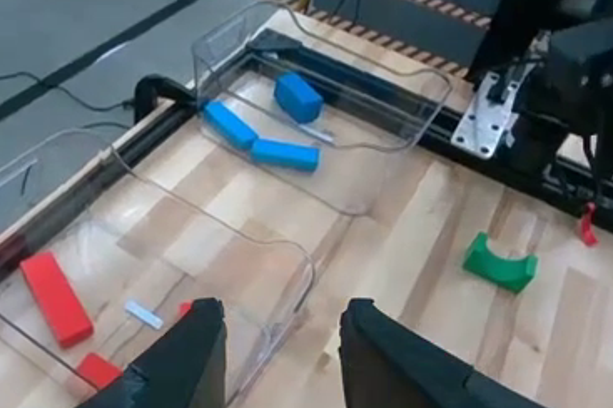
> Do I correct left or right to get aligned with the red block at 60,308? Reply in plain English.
The red block at 60,308? left.
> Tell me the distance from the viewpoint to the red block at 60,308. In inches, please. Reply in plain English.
About 17.8 inches.
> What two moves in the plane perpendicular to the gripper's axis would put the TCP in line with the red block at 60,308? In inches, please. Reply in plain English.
The gripper should go 6.2 inches to the left and 6.4 inches down.
